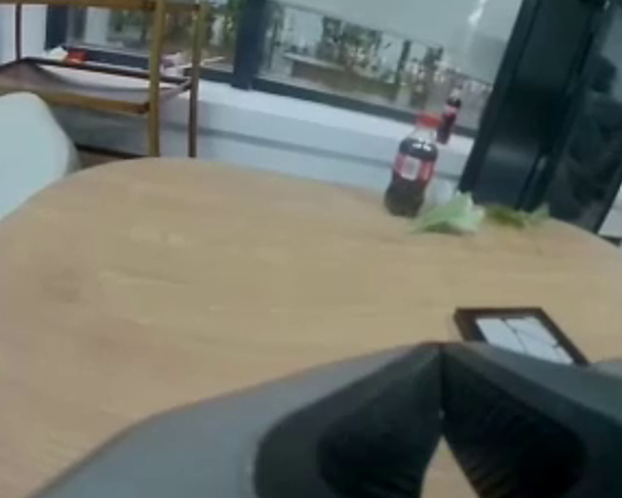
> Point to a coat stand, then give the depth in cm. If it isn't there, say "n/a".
n/a
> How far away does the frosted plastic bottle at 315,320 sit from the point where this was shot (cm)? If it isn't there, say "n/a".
n/a
> Locate a dark bottle with one point. If it isn't there, say "n/a".
413,164
